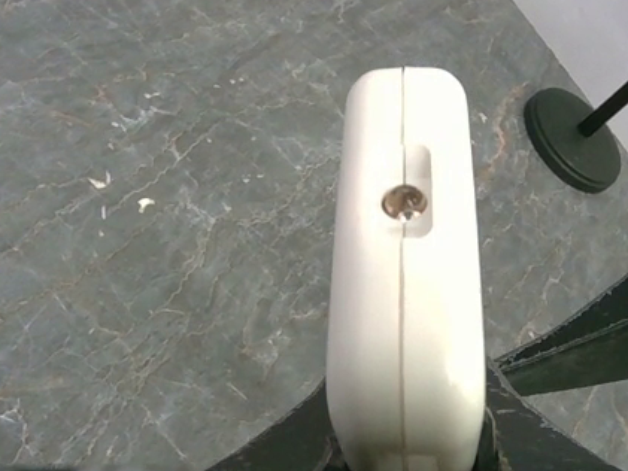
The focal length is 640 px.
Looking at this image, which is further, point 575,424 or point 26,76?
point 575,424

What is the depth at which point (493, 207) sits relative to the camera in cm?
50.5

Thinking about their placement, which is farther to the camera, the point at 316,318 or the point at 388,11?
the point at 388,11

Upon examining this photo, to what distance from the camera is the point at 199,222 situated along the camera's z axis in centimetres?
38.2

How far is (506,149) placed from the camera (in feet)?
1.814

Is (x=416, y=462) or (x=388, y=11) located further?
(x=388, y=11)

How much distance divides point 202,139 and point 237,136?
2.5 centimetres

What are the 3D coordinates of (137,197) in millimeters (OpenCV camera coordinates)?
(-93, -20, 373)

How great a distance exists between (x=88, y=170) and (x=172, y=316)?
9.2 cm

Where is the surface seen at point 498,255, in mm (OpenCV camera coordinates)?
(143, 15, 481)

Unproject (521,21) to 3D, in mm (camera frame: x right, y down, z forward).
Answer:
(225, -233, 681)

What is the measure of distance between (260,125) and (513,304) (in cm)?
22.1

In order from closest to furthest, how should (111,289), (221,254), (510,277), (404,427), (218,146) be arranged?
1. (404,427)
2. (111,289)
3. (221,254)
4. (218,146)
5. (510,277)

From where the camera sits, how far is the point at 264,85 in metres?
0.460

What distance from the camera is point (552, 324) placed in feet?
1.542

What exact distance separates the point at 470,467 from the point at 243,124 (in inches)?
14.71

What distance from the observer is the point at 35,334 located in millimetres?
316

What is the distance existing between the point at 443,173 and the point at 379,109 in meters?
0.011

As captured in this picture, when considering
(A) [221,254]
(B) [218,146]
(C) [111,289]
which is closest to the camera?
(C) [111,289]

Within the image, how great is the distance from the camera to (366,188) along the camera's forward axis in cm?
7.3

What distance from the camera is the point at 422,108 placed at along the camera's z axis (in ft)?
0.257

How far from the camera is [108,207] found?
0.363m

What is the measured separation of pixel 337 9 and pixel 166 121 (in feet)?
0.674
